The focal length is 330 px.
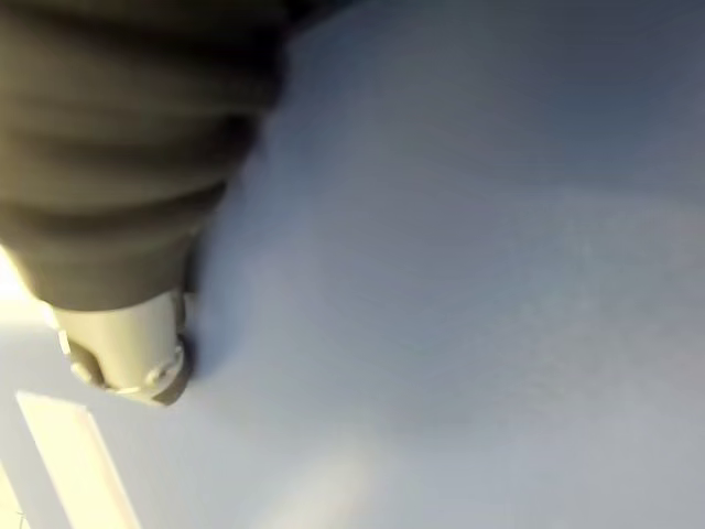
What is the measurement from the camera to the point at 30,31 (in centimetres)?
8.8

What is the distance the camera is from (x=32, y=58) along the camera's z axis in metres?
0.093

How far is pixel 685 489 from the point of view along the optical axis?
0.433 feet

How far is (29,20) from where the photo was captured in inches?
3.43

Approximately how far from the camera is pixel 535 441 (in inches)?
5.76
